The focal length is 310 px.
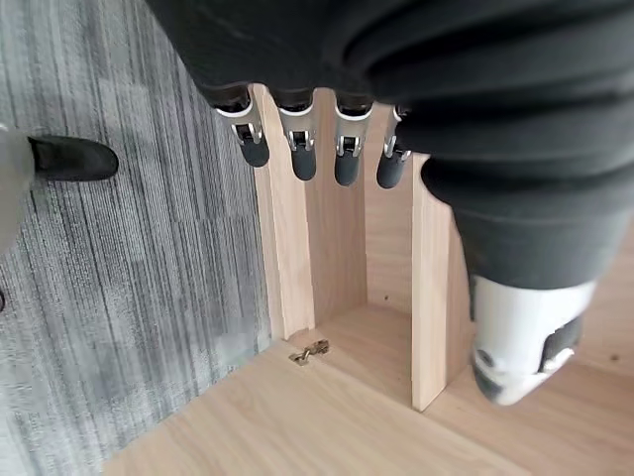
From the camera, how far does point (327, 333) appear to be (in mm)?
767

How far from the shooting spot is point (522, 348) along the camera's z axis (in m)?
0.062

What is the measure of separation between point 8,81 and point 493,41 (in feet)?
2.250

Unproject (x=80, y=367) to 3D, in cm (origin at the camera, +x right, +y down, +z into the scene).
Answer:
(-43.0, 20.0, 54.7)

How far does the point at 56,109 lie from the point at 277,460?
664 mm

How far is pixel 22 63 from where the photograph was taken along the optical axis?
1.517 ft

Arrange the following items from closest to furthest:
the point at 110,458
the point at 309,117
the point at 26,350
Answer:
1. the point at 309,117
2. the point at 26,350
3. the point at 110,458

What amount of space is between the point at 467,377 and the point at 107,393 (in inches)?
26.39

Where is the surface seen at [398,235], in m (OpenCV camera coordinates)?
(0.202, -0.052, 0.828)

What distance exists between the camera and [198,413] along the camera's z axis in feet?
2.011

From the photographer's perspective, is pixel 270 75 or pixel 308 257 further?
pixel 308 257

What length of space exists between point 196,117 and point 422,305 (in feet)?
1.900

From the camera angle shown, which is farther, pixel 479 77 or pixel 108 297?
pixel 108 297

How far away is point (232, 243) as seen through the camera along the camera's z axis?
726mm

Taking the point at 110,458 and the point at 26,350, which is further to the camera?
the point at 110,458

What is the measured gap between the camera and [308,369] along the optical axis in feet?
2.178

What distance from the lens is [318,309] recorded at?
81.1cm

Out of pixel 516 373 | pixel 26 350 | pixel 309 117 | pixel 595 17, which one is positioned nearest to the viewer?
pixel 595 17

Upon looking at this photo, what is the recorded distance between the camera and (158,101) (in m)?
0.594

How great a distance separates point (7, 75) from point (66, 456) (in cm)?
63.2

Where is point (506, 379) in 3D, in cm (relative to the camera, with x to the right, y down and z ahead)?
(4.1, 2.8, 6.9)

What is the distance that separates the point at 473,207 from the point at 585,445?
1.867 ft

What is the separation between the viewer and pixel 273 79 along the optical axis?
7.3 centimetres
